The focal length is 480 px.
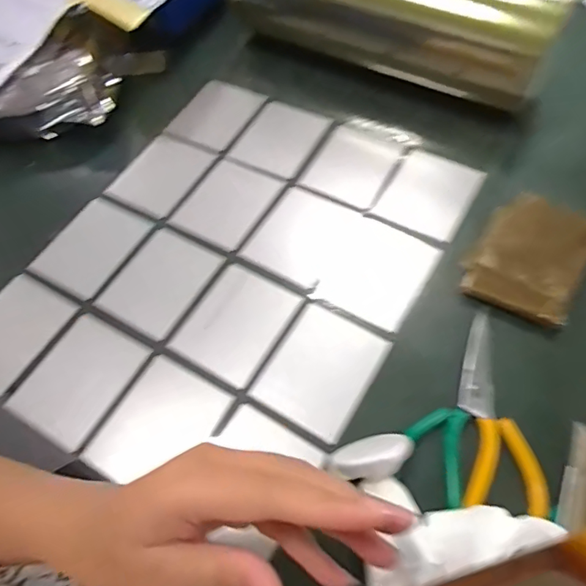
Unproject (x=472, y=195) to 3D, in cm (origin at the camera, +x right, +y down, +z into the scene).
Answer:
(18.1, -9.8, 48.4)

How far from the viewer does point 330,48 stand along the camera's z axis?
1.926 ft

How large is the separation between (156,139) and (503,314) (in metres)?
0.42

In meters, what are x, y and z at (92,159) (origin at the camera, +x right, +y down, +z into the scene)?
(-0.227, -0.151, 0.543)

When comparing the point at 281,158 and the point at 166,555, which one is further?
the point at 281,158

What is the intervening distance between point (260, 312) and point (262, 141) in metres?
0.21

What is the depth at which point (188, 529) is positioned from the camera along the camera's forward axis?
20.4 cm

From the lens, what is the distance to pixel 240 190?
50.3cm

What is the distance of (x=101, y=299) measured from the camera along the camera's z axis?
1.483 feet

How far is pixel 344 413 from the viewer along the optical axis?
1.275 feet

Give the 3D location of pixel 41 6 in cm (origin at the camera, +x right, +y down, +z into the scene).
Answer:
(-29.9, -34.1, 57.1)

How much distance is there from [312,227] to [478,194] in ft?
0.56

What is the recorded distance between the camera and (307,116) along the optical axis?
55.7cm

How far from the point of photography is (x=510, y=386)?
1.460 feet

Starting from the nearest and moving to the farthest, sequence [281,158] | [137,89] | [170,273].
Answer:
1. [170,273]
2. [281,158]
3. [137,89]

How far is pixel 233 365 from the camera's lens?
1.346ft

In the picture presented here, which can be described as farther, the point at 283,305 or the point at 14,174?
the point at 14,174

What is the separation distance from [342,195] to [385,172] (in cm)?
5.8

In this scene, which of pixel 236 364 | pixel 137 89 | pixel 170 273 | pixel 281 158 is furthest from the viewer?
pixel 137 89

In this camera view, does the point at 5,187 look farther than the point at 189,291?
Yes

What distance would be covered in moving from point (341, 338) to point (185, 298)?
14.9 centimetres

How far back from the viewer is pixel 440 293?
1.409ft

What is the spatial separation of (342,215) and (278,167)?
95mm
